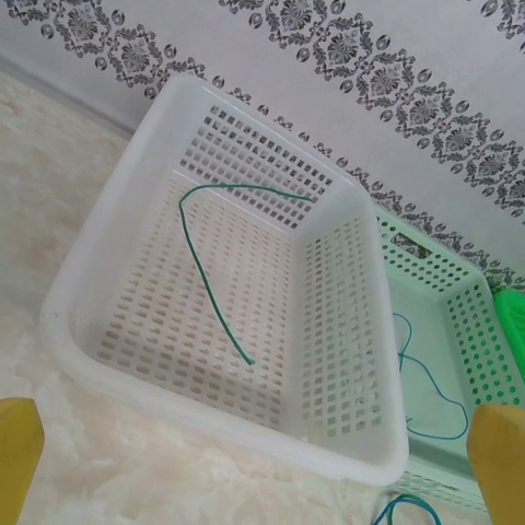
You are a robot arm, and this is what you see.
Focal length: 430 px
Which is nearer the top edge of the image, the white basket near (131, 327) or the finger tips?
The white basket near (131, 327).
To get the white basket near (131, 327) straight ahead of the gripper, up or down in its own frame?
Down.
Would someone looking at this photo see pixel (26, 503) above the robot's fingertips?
No.
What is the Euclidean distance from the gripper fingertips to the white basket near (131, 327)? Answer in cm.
About 28.1 cm.
